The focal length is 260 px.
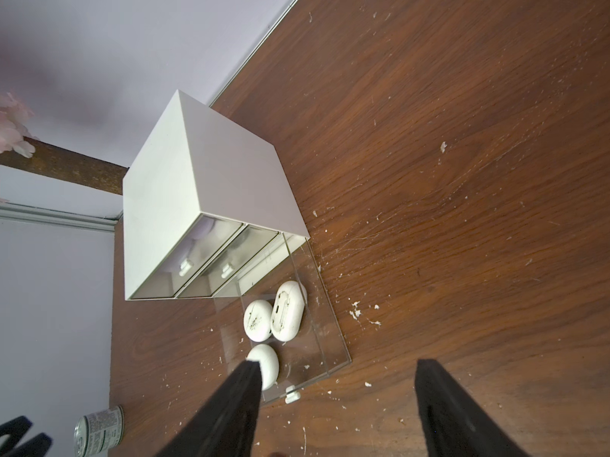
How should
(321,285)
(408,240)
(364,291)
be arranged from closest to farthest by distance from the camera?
(408,240) → (364,291) → (321,285)

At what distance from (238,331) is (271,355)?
94mm

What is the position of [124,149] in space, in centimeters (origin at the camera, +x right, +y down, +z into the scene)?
(-43.1, -17.8, 65.7)

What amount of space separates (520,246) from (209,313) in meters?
0.44

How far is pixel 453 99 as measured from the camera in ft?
0.82

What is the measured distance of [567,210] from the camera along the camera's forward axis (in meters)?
0.18

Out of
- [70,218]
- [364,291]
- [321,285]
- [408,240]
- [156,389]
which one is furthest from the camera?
[70,218]

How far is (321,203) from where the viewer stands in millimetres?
338

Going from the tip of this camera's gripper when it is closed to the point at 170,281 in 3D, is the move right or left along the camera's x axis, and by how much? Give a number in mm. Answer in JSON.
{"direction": "left", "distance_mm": 158}

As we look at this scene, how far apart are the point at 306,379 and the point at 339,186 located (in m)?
0.22

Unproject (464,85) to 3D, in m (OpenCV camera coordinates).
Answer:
(0.161, -0.135, 0.244)

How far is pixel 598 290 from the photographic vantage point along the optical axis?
16.1 cm

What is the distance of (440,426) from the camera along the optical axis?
73 millimetres

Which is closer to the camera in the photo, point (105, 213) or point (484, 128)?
point (484, 128)

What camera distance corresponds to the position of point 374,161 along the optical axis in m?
0.30

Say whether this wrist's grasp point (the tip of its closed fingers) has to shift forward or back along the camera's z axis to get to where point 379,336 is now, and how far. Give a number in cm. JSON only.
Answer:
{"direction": "forward", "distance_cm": 16.3}

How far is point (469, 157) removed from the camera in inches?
9.07

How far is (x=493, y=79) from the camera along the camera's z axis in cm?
22.8

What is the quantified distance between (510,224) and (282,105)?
359 mm

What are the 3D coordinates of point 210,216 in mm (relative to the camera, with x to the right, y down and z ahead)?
(-85, -11, 244)

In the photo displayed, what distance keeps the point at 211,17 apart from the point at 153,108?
0.23 meters

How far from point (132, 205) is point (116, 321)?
1.764 ft

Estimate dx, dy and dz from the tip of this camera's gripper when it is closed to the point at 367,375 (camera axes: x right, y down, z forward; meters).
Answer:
(0.056, 0.091, 0.164)

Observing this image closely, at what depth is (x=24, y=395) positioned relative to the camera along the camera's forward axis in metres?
0.62

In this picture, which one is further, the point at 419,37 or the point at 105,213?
the point at 105,213

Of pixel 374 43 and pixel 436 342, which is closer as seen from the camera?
pixel 436 342

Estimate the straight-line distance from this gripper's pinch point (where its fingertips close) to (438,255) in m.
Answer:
0.18
